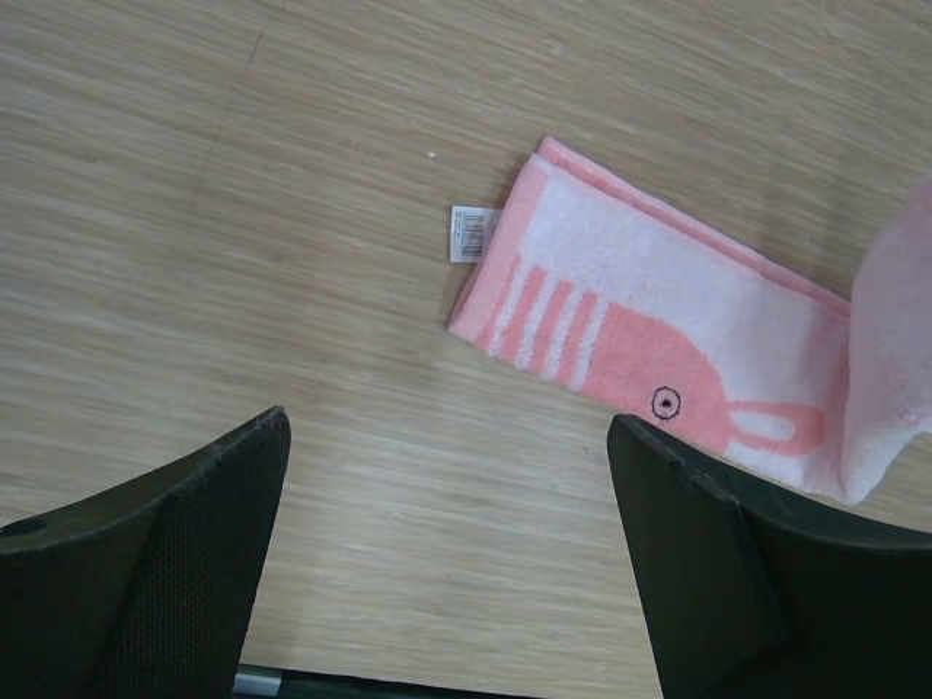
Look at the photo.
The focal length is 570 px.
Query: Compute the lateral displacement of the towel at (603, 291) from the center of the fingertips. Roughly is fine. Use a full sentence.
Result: Measured sideways from the fingers, the position of the towel at (603, 291) is 9 cm to the right.
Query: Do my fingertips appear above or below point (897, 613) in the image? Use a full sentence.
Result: In the image, the fingertips are above point (897, 613).
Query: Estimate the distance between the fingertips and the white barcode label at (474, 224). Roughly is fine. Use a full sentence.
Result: From the end effector fingertips to the white barcode label at (474, 224) it is 20 cm.
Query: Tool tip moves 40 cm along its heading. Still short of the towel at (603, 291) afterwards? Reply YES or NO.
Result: NO.
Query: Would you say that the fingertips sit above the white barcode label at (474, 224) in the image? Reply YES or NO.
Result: NO.
